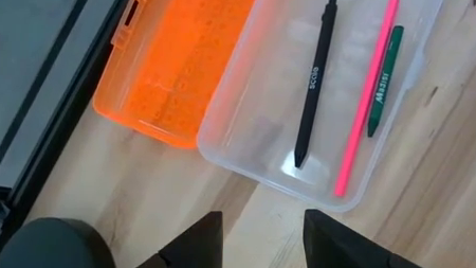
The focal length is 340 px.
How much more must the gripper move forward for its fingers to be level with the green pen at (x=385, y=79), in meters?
0.166 m.
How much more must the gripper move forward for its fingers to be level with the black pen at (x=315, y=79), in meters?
0.185 m.
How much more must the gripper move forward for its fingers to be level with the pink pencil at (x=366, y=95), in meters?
0.167 m.
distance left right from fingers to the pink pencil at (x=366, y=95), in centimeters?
Right: 9.0 cm.
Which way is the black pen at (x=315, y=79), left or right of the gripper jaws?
Right.
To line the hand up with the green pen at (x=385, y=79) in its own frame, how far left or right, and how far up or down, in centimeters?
Right: 10.3 cm, up: 3.0 cm.
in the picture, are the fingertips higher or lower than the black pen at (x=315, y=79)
Lower.
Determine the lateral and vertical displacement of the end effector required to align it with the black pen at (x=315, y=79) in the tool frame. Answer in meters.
Right: 0.054 m, up: 0.028 m.
